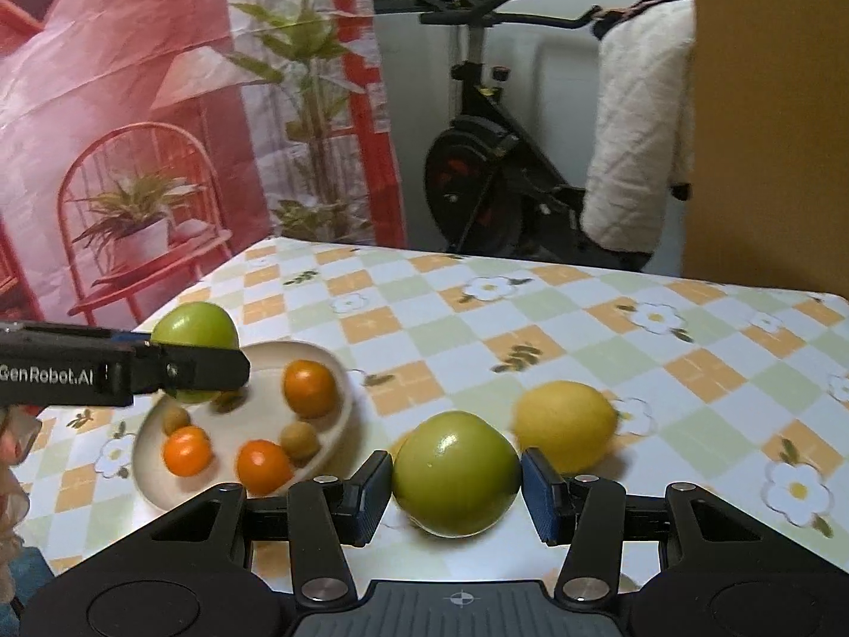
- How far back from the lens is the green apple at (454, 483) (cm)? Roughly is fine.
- approx. 13 centimeters
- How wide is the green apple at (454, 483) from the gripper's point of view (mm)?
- approx. 39 millimeters
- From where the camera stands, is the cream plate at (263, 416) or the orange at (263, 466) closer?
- the orange
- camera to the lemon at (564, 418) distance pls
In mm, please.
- approx. 246 millimeters
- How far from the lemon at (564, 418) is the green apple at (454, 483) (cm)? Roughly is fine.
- approx. 13 centimeters
